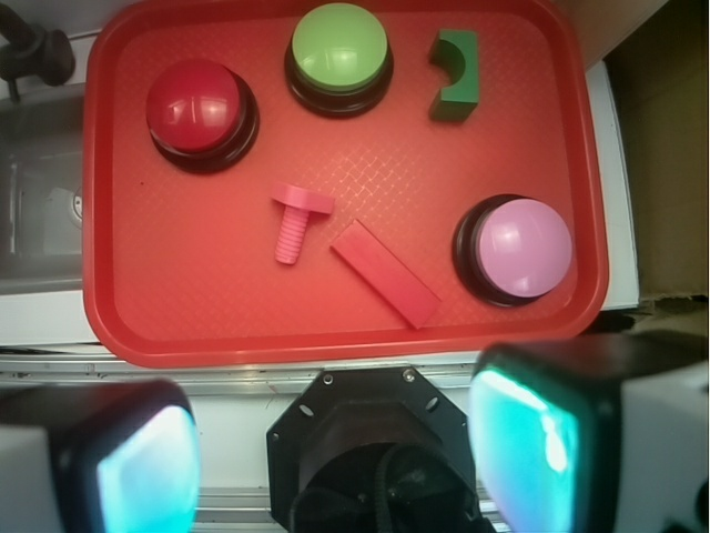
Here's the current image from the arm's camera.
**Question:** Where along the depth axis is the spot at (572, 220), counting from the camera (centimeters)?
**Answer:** 30.1 centimeters

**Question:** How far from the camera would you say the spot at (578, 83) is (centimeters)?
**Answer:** 29.1 centimeters

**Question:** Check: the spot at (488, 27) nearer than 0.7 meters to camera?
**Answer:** Yes

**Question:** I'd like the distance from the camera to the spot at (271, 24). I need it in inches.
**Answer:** 12.0 inches

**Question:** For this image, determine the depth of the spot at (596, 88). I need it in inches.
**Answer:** 12.3 inches

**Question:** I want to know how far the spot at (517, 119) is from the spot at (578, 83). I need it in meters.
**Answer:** 0.059 meters

